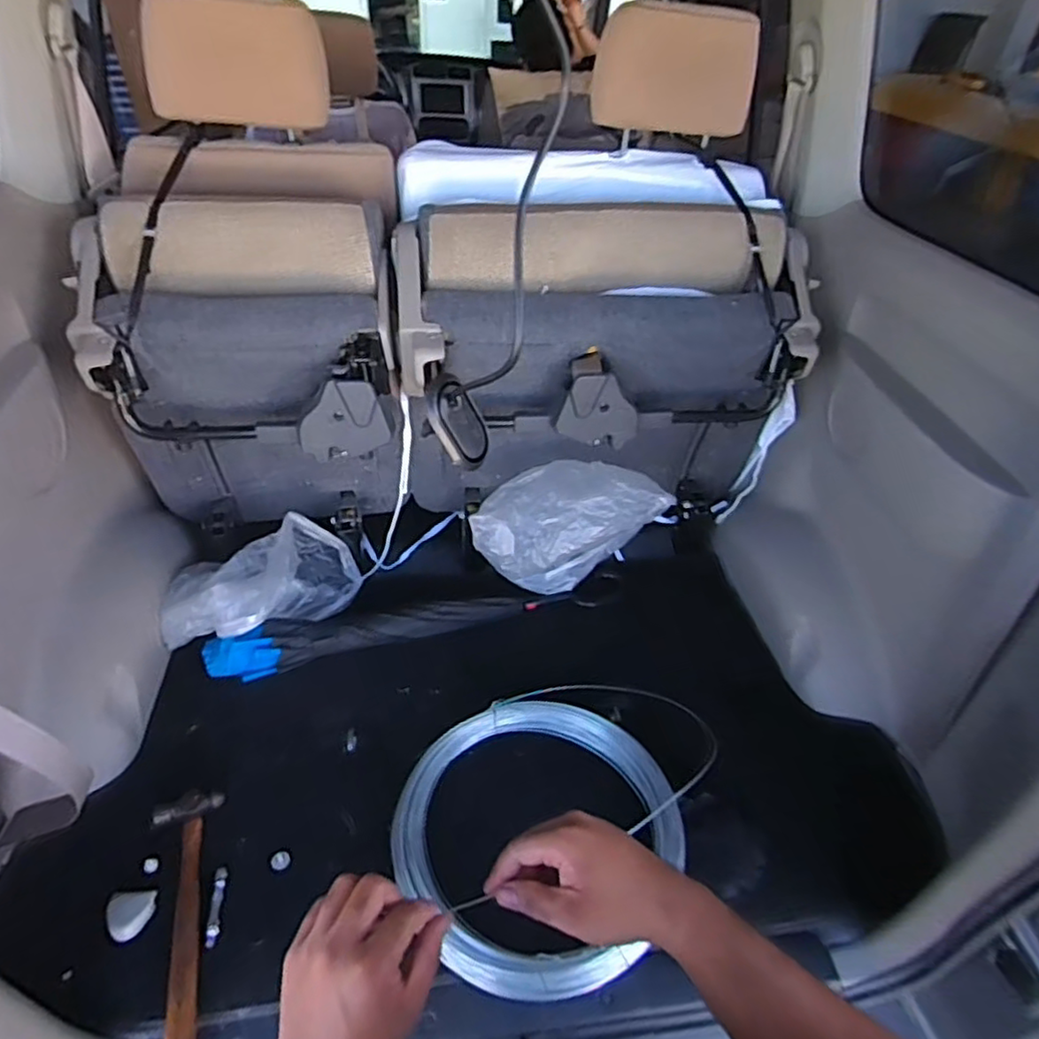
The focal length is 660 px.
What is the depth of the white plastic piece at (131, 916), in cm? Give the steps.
Endpoints: (125, 891), (125, 943)
Actual size ≈ 6.8 cm
Size in the image = 943 − 891 = 52 px
Distance = focal length × actual size / size in the image = 660 × 6.8 / 52 = 86.3 cm
